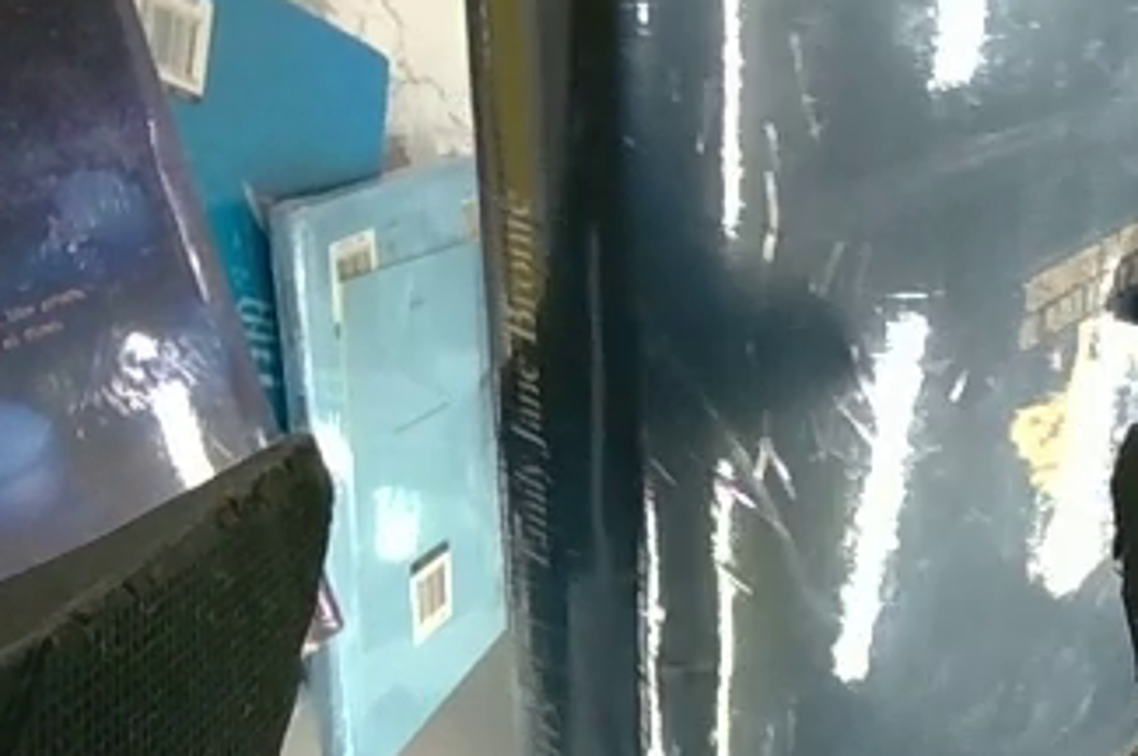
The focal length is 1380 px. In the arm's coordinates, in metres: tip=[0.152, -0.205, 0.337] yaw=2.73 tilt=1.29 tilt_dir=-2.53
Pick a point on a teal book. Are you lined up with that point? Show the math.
Teal book: at (379, 281)
Where the gripper would land if it went straight down: (708, 432)
Offset right in the image ≈ 0.241 m (measured parallel to the ground, though from here the point appears left of the landing spot)
Offset up in the image ≈ 0.039 m
Image right, in the arm's axes = (cos(yaw), sin(yaw)) = (cos(2.73), sin(2.73)) = (-0.916, 0.400)
Image up, in the arm's axes = (-sin(yaw), cos(yaw)) = (-0.400, -0.916)
Move = offset right · image right + offset up · image up = 0.241 · (-0.916, 0.400) + 0.039 · (-0.400, -0.916) = (-0.236, 0.061) m
Goal = tip + move = (0.152, -0.205) + (-0.236, 0.061) = (-0.084, -0.144) m
Length of the move = √((-0.236)² + 0.061²) = 0.244 m
Lined up (within 0.02 m)? 0.244 ≥ 0.02, so no
